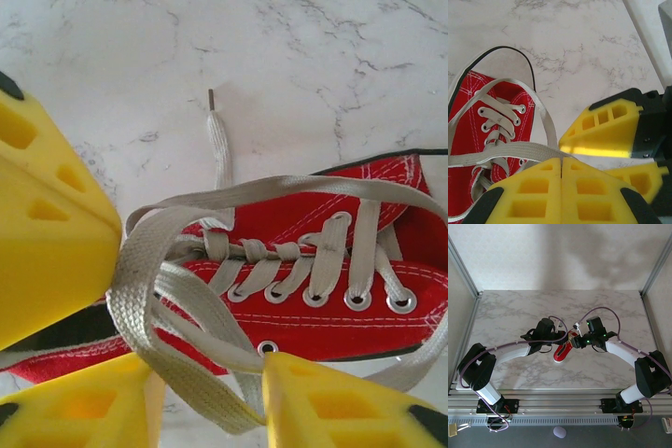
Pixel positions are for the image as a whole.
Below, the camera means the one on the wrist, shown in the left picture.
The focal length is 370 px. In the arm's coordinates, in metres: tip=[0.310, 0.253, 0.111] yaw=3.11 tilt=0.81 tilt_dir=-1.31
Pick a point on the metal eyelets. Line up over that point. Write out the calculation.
Metal eyelets: at (357, 300)
Spot straight below the gripper: (214, 368)
Offset right in the picture ≈ 0.040 m
Offset up in the picture ≈ 0.023 m
Picture right, in the arm's axes = (cos(yaw), sin(yaw)) = (cos(3.11), sin(3.11)) = (-1.000, 0.032)
Picture up, in the arm's axes = (-sin(yaw), cos(yaw)) = (-0.032, -1.000)
Move = offset right × picture right + offset up × picture up = 0.040 × (-1.000, 0.032) + 0.023 × (-0.032, -1.000) = (-0.041, -0.022) m
Goal = tip + move = (0.310, 0.253) + (-0.041, -0.022) = (0.269, 0.231) m
Length of the move = √((-0.041)² + (-0.022)²) = 0.047 m
Already lined up (within 0.02 m)? 0.047 ≥ 0.02, so no
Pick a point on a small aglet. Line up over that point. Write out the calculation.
Small aglet: at (211, 97)
Spot straight below the gripper: (214, 368)
Offset right in the picture ≈ -0.030 m
Offset up in the picture ≈ 0.160 m
Picture right, in the arm's axes = (cos(yaw), sin(yaw)) = (cos(3.11), sin(3.11)) = (-1.000, 0.032)
Picture up, in the arm's axes = (-sin(yaw), cos(yaw)) = (-0.032, -1.000)
Move = offset right × picture right + offset up × picture up = -0.030 × (-1.000, 0.032) + 0.160 × (-0.032, -1.000) = (0.025, -0.161) m
Goal = tip + move = (0.310, 0.253) + (0.025, -0.161) = (0.335, 0.092) m
Length of the move = √(0.025² + (-0.161)²) = 0.163 m
Already lined up (within 0.02 m)? 0.163 ≥ 0.02, so no
